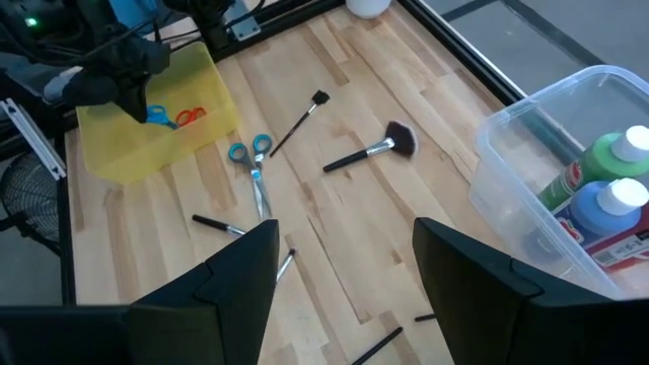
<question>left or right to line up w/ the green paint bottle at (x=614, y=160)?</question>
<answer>right</answer>
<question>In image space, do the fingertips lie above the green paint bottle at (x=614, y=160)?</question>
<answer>no</answer>
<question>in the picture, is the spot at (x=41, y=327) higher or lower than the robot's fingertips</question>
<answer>lower</answer>
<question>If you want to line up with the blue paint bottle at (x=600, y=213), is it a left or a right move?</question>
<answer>right</answer>
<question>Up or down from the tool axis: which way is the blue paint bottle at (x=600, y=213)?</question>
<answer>down</answer>
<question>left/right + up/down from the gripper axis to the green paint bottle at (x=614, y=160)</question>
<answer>right: 273 mm and down: 37 mm</answer>
